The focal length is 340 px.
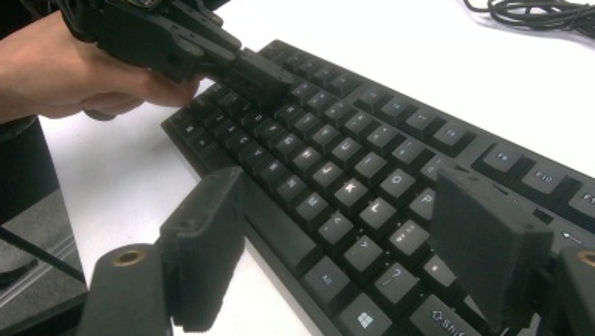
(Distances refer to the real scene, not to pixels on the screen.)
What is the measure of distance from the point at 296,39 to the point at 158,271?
1.014 feet

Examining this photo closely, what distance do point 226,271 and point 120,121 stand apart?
30.0cm

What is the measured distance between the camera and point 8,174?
1.110 metres

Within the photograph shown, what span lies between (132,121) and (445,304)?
1.009ft

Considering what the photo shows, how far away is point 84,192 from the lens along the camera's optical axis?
0.913 ft

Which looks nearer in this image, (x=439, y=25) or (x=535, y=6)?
(x=535, y=6)

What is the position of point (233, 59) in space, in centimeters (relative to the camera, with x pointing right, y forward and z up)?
(-4.1, 21.9, 7.0)

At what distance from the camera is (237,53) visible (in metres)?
0.226

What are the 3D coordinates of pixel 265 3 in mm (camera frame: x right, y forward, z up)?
(-39, 414, 202)

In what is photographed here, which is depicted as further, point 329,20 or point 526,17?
point 329,20

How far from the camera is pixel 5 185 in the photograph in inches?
44.26

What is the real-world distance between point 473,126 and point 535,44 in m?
0.112

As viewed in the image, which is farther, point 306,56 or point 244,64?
point 306,56

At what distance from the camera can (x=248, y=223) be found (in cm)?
18.9

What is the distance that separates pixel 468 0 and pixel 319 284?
0.875 feet

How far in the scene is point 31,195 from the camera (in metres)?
1.194

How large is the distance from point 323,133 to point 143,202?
14.3 centimetres

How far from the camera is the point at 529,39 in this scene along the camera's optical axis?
23.4cm

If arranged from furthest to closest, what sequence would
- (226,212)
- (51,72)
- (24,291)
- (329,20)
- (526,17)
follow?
1. (24,291)
2. (329,20)
3. (526,17)
4. (51,72)
5. (226,212)

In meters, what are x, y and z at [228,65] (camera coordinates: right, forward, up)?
(-0.044, 0.217, 0.066)

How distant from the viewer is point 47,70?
0.212 m

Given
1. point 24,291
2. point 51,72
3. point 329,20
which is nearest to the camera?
point 51,72

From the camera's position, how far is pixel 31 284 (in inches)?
43.47
